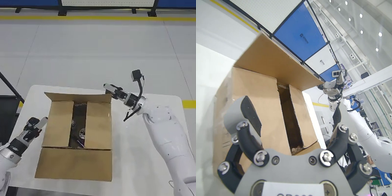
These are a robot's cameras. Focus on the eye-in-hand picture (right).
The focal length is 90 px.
Which is further into the scene, the box at (262, 104) or the spot at pixel (288, 162)? The box at (262, 104).
Which is further into the scene, the spot at pixel (322, 7) or the spot at pixel (223, 19)? The spot at pixel (322, 7).
Which is further into the scene, the spot at pixel (259, 14) or the spot at pixel (277, 83)? The spot at pixel (259, 14).
